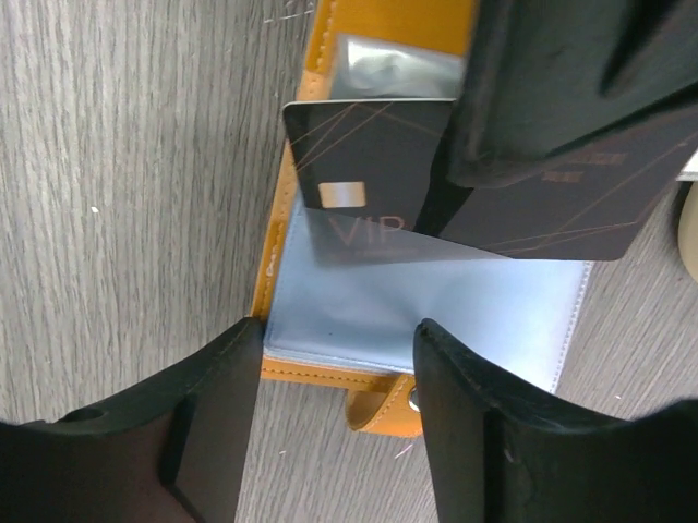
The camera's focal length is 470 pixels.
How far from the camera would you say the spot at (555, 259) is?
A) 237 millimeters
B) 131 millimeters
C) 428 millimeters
B

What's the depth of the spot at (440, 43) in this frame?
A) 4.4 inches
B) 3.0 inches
A

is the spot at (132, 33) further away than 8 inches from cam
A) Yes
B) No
B

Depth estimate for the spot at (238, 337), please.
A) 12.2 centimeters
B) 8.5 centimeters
A

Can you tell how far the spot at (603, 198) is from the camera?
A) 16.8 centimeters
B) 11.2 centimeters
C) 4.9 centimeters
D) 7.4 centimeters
B

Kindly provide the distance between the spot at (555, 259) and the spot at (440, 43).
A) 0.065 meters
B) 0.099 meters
A

